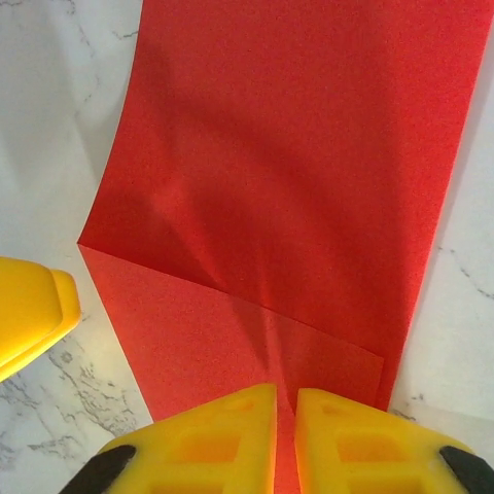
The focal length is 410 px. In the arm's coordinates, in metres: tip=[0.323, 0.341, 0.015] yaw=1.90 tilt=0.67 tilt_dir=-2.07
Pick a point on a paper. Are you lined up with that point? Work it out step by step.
Paper: at (288, 154)
Spot straight below the gripper: (293, 404)
Error right in the image ≈ 0.000 m
Error up in the image ≈ 0.058 m
Image right, in the arm's axes = (cos(yaw), sin(yaw)) = (cos(1.90), sin(1.90)) = (-0.323, 0.946)
Image up, in the arm's axes = (-sin(yaw), cos(yaw)) = (-0.946, -0.323)
Move = error right × image right + error up × image up = 0.000 × (-0.323, 0.946) + 0.058 × (-0.946, -0.323) = (-0.055, -0.019) m
New position = tip + move = (0.323, 0.341) + (-0.055, -0.019) = (0.268, 0.322) m
Length of the move = √((-0.055)² + (-0.019)²) = 0.058 m
Lined up (within 0.02 m)? 0.058 ≥ 0.02, so no
